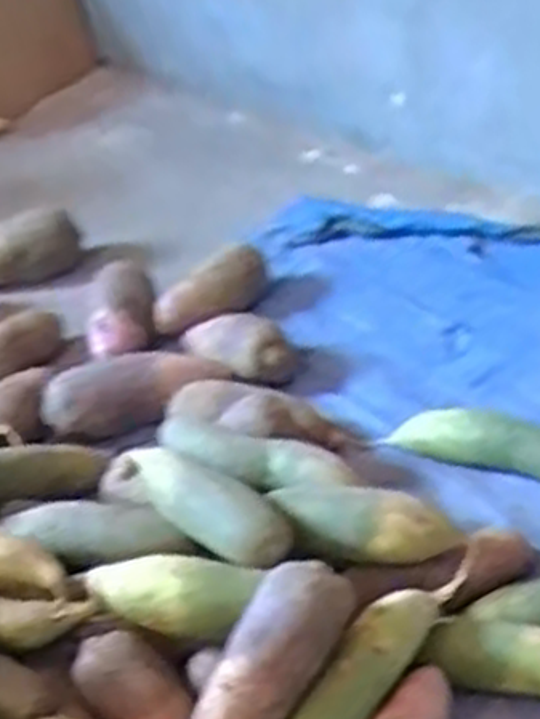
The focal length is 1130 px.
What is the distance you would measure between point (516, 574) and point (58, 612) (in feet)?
1.24

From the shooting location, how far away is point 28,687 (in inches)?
32.51

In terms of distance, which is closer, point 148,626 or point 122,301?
point 148,626

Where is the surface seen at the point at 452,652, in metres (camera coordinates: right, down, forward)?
(0.143, 0.230, 0.855)

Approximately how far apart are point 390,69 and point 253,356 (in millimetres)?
513

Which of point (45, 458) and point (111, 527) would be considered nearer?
point (111, 527)

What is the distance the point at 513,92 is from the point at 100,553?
771 millimetres

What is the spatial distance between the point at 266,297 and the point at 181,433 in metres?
0.34

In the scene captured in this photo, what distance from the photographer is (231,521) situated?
88.4cm

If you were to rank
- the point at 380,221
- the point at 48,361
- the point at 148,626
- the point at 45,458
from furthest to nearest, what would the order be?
1. the point at 380,221
2. the point at 48,361
3. the point at 45,458
4. the point at 148,626

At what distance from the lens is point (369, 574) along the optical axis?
0.91 metres

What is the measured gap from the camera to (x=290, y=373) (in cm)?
119.1

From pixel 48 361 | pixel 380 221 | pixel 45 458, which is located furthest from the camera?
pixel 380 221

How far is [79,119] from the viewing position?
1.79m

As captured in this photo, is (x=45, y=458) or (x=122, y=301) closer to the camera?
(x=45, y=458)

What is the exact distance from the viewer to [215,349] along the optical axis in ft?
4.01

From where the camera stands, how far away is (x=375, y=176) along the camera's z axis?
5.173 feet

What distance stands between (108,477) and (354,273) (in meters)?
0.50

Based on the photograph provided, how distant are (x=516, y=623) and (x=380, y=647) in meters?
0.12

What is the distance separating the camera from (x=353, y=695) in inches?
31.92

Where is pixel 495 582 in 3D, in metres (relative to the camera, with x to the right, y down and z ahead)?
(0.188, 0.185, 0.913)

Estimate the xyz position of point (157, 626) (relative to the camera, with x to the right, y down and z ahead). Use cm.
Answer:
(-8.9, 21.2, 88.3)

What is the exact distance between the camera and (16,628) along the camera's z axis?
88.1 centimetres
